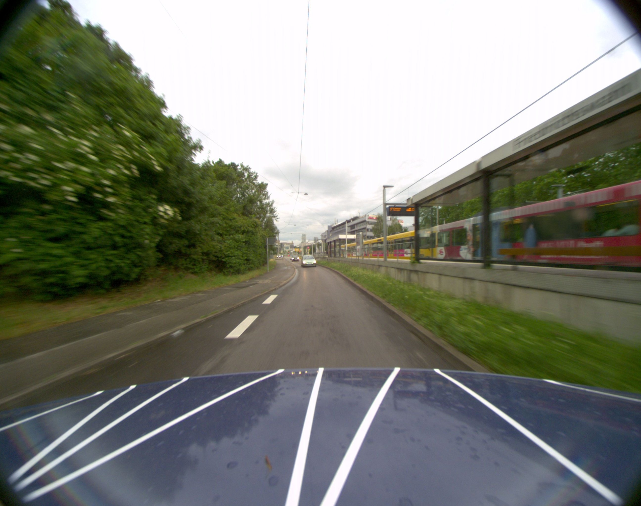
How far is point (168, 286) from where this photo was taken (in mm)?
8860

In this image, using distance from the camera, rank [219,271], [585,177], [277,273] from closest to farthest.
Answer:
[219,271], [277,273], [585,177]

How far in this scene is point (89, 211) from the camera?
18.3 feet

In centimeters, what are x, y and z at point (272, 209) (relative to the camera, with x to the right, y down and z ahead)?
(-630, -580, 2863)

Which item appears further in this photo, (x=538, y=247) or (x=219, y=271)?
(x=219, y=271)

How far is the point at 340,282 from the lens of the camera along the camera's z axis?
1259cm

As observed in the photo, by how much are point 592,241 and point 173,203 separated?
15.4 metres

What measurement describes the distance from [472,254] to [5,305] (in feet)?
60.0

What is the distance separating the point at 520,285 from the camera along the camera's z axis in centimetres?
442

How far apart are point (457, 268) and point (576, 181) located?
3005 cm

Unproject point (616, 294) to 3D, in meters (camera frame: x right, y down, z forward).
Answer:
(3.97, 0.53, 3.03)

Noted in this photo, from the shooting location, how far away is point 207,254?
11.4m

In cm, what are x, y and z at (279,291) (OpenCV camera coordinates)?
(-195, 168, 1048)

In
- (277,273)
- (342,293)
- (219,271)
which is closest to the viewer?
(342,293)

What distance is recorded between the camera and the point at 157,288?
8.51 m

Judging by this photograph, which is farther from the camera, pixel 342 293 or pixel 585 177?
pixel 585 177

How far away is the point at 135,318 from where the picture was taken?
572cm

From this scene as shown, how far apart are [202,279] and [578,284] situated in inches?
499

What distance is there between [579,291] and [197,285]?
1166 cm

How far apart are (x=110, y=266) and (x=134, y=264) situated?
539 millimetres

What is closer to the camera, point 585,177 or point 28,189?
point 28,189

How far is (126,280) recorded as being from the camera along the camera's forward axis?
22.6 feet

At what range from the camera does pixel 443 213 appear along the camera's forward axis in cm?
4688
